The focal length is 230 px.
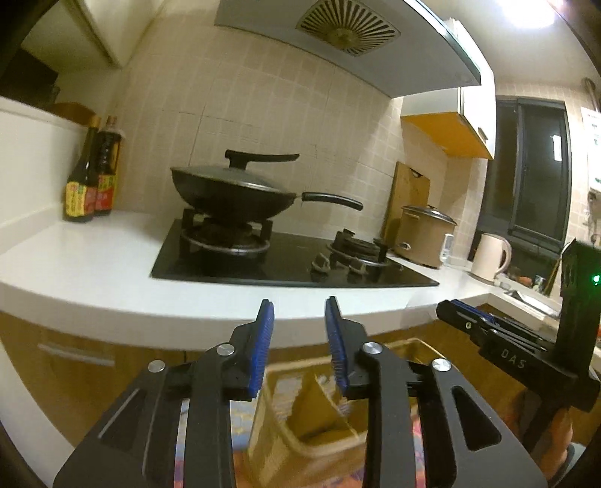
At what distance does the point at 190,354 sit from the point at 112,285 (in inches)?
5.45

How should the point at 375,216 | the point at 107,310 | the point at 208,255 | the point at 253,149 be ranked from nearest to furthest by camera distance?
the point at 107,310
the point at 208,255
the point at 253,149
the point at 375,216

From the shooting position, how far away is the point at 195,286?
29.5 cm

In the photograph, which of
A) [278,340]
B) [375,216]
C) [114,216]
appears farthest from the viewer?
[375,216]

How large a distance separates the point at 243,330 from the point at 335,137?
0.93m

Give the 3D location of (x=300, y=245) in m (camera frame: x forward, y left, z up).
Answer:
(0.676, -0.002, 0.010)

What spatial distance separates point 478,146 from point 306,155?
95.8 cm

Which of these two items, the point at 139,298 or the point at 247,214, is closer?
the point at 139,298

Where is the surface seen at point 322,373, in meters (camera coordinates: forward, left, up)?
(0.163, -0.017, -0.098)

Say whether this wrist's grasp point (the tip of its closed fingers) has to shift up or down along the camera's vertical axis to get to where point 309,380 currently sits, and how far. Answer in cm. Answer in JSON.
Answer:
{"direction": "down", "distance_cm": 6.7}

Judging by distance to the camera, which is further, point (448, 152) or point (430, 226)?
point (448, 152)

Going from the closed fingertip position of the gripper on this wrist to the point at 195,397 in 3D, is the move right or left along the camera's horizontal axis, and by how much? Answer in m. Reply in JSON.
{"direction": "left", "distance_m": 0.032}

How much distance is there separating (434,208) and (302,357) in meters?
0.91

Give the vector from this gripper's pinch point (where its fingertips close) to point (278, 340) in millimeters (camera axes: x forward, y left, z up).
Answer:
(155, 28, -85)

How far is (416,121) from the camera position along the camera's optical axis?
95.3 centimetres

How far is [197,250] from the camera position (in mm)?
422

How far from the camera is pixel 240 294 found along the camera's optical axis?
12.23 inches

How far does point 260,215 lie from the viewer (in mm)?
493

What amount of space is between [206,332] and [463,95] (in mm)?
1212

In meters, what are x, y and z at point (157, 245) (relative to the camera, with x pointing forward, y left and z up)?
(0.403, 0.288, 0.007)

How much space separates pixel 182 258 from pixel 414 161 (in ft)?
4.00

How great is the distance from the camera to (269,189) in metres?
0.43

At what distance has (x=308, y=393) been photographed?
15.9cm

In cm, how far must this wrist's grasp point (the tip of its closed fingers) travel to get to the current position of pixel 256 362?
5.5

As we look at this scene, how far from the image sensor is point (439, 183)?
1.24m

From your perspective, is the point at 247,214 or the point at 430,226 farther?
the point at 430,226

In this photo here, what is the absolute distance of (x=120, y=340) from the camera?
19.6cm
